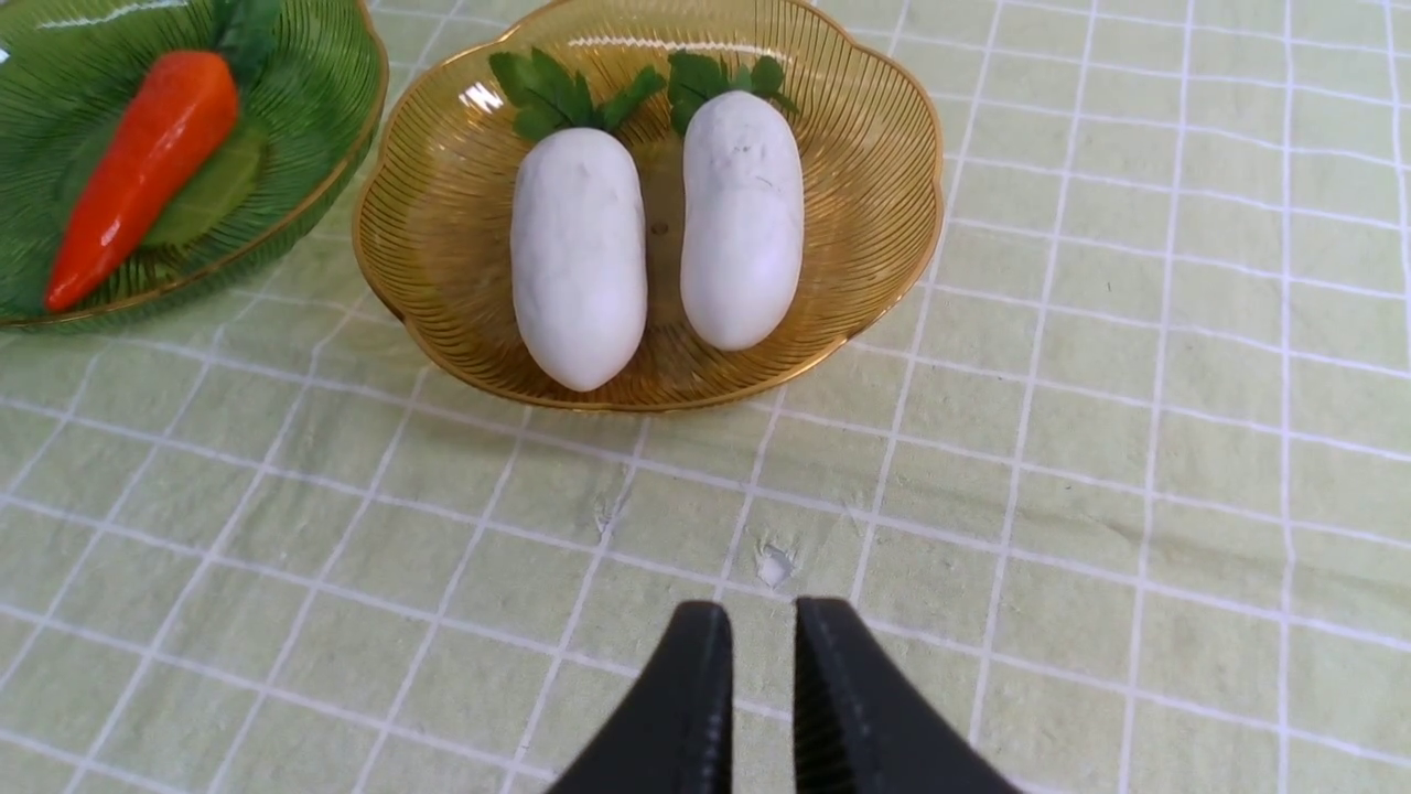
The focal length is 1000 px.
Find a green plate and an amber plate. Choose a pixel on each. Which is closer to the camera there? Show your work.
Green plate: pixel (81, 45), depth: about 51.9 cm
Amber plate: pixel (438, 191), depth: about 45.6 cm
Compare the depths: 45.6 < 51.9
Closer to the camera: amber plate
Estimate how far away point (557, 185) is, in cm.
40.1
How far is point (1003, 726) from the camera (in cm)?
33.2
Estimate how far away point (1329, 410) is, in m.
0.389
